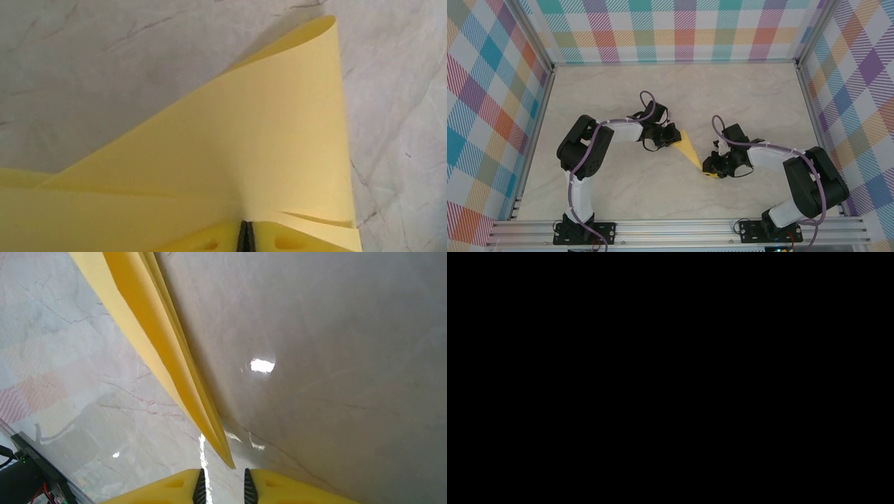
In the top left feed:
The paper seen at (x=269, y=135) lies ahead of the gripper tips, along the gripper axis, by 0.7 centimeters.
